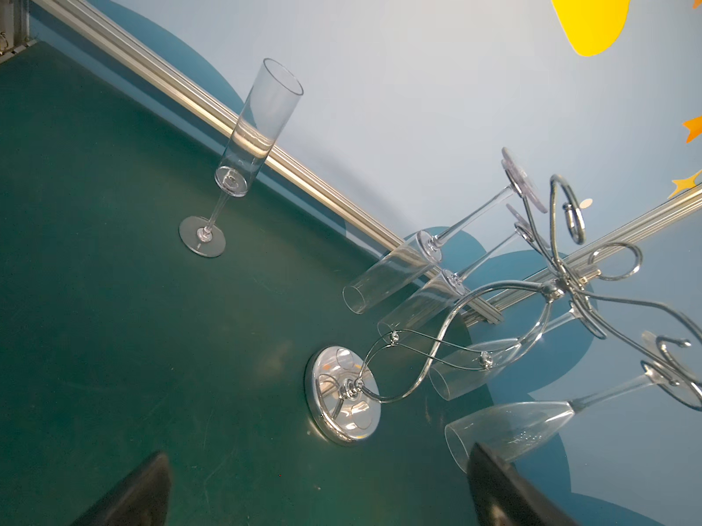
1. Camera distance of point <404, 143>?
That's 23.9 inches.
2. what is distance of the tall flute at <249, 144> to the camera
Roughly 12.8 inches.
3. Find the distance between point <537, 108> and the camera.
23.2 inches, roughly.
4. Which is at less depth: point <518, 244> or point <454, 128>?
Closer: point <454, 128>
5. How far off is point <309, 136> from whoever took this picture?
Estimated at 22.7 inches.
